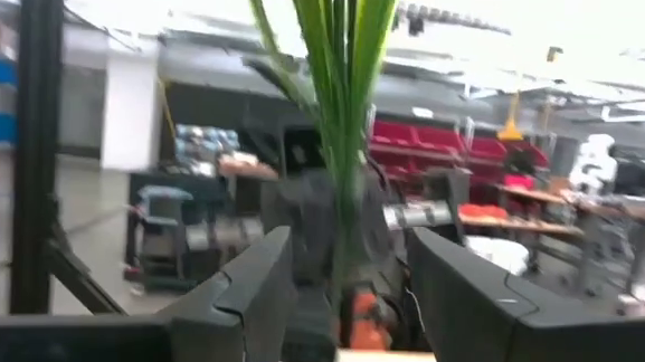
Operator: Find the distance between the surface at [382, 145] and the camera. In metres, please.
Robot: 4.291 metres
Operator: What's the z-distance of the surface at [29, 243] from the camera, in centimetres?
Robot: 42.3 centimetres
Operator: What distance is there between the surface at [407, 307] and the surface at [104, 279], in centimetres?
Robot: 216.7 centimetres
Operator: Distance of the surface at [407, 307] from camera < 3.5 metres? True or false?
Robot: true
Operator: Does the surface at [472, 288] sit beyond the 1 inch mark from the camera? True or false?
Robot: true
